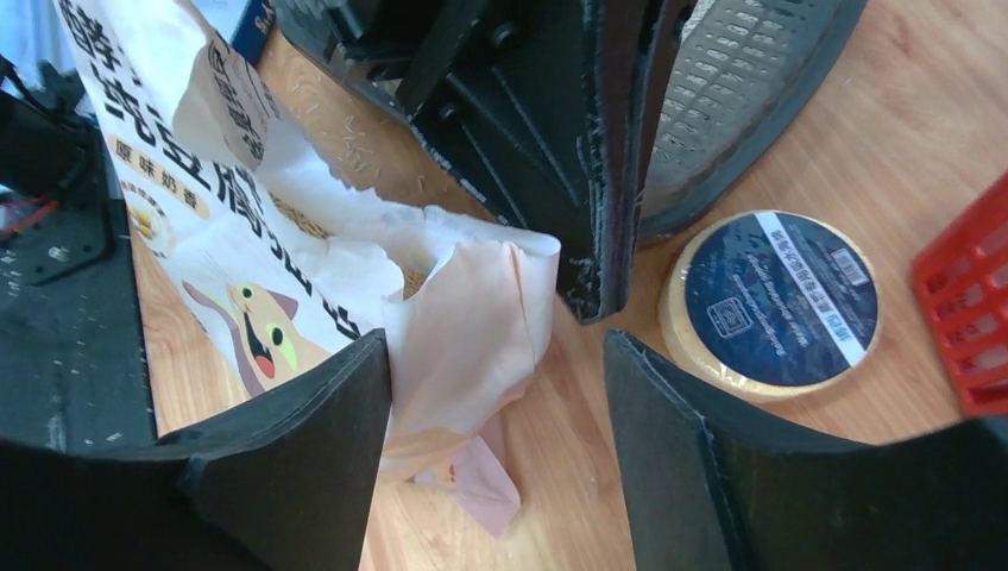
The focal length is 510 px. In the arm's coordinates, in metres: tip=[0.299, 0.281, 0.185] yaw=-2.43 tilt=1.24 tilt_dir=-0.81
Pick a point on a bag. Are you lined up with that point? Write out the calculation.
Bag: pixel (487, 264)
Spot straight below the gripper: (478, 344)
Gap right in the picture ≈ 0.007 m
Gap up in the picture ≈ 0.017 m
Picture right, in the arm's axes = (cos(yaw), sin(yaw)) = (cos(-2.43), sin(-2.43)) = (-0.757, -0.653)
Picture up, in the arm's axes = (-sin(yaw), cos(yaw)) = (0.653, -0.757)
Move = gap right × picture right + gap up × picture up = 0.007 × (-0.757, -0.653) + 0.017 × (0.653, -0.757) = (0.006, -0.017) m
Target = tip + move = (0.299, 0.281) + (0.006, -0.017) = (0.305, 0.264) m
Distance to move = √(0.006² + (-0.017)²) = 0.018 m
Lined up (within 0.02 m)? 0.018 < 0.02, so yes
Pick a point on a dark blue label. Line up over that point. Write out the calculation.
Dark blue label: pixel (782, 297)
Spot straight below the gripper: (478, 344)
Gap right in the picture ≈ 0.138 m
Gap up in the picture ≈ 0.050 m
Picture right, in the arm's axes = (cos(yaw), sin(yaw)) = (cos(-2.43), sin(-2.43)) = (-0.757, -0.653)
Picture up, in the arm's axes = (-sin(yaw), cos(yaw)) = (0.653, -0.757)
Move = gap right × picture right + gap up × picture up = 0.138 × (-0.757, -0.653) + 0.050 × (0.653, -0.757) = (-0.072, -0.128) m
Target = tip + move = (0.299, 0.281) + (-0.072, -0.128) = (0.227, 0.153) m
Distance to move = √((-0.072)² + (-0.128)²) = 0.147 m
Lined up before the move (within 0.02 m)? 0.147 ≥ 0.02, so no
